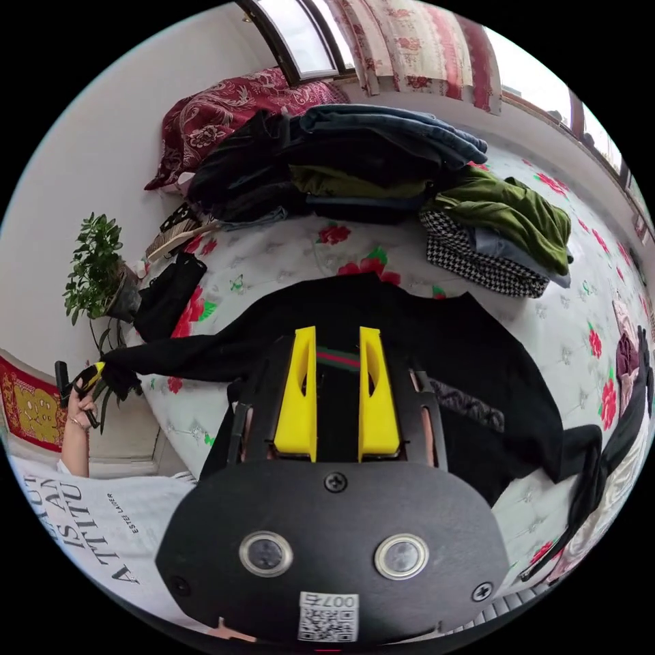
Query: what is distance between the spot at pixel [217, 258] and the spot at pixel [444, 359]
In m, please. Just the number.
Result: 0.58
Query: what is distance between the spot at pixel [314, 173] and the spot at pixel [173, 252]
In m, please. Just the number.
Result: 0.63
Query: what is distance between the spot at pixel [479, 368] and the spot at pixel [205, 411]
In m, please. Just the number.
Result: 0.48
